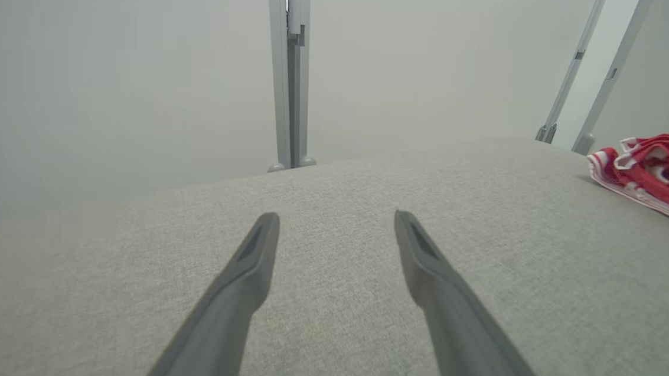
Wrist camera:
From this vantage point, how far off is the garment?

Roughly 271 mm from the viewpoint.

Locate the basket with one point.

I'd need a view that shows the basket, and this one doesn't.

